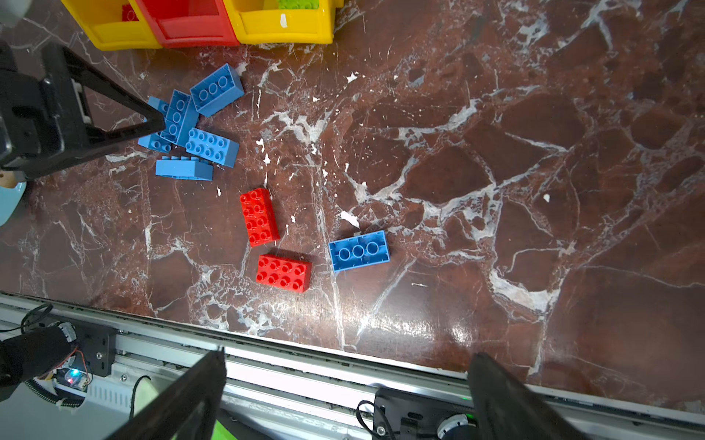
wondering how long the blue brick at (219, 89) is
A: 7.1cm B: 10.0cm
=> A
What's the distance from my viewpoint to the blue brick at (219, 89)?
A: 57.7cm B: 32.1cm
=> B
